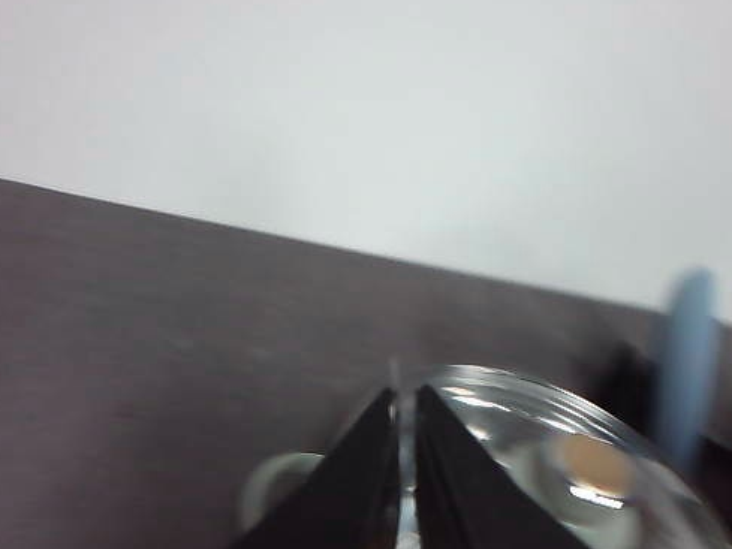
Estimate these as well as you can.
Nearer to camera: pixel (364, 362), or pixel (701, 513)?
Pixel (701, 513)
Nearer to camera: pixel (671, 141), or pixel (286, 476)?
Pixel (286, 476)
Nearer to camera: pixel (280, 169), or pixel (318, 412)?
Pixel (318, 412)
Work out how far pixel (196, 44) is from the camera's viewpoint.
Approximately 67.0 cm
